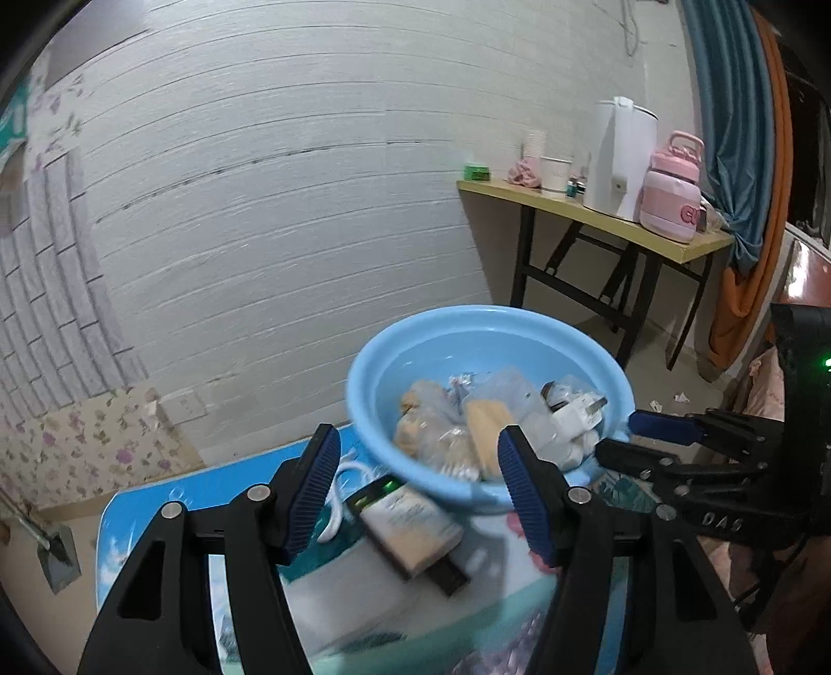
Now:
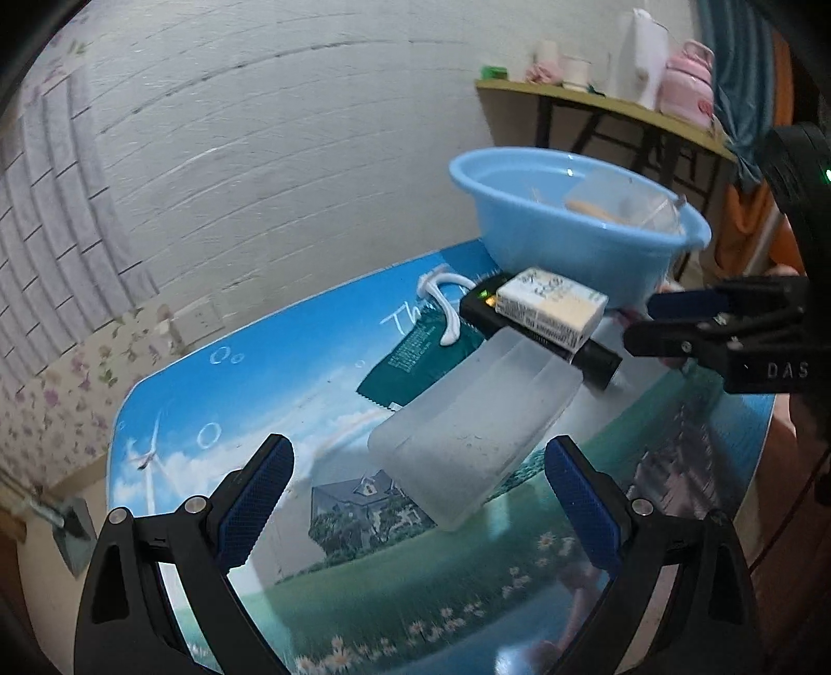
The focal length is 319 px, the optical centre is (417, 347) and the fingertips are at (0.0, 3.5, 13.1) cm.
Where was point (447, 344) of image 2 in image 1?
[323, 542]
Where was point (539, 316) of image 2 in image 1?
[387, 546]
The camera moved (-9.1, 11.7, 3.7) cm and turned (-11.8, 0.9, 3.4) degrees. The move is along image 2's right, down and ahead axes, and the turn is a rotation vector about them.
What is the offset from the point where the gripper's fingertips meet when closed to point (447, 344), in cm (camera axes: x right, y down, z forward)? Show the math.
Same point in image 1: (323, 542)
Lens distortion: too large to triangulate
Depth ≈ 20.7 cm
Right of the camera = (x − centre x) × depth ÷ focal length = (447 − 417) × 20.7 ÷ 319 = 1.9 cm
Down from the camera = (y − centre y) × depth ÷ focal length = (344 − 347) × 20.7 ÷ 319 = -0.2 cm
Offset = (right, down, depth) − fingertips = (1.9, -0.2, 20.7) − (0.0, 3.5, 13.1) = (1.9, -3.7, 7.6) cm
Is that point where the fingertips would close? no
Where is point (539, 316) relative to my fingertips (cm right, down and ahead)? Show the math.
Same point in image 1: (387, 546)
Lens distortion: too large to triangulate
Depth ≈ 18.4 cm
Right of the camera ≈ 7.5 cm
Down from the camera ≈ -1.9 cm
Offset = (right, down, depth) − fingertips = (7.5, -1.9, 18.4) − (0.0, 3.5, 13.1) = (7.5, -5.4, 5.3) cm
Is that point where the fingertips would close? no
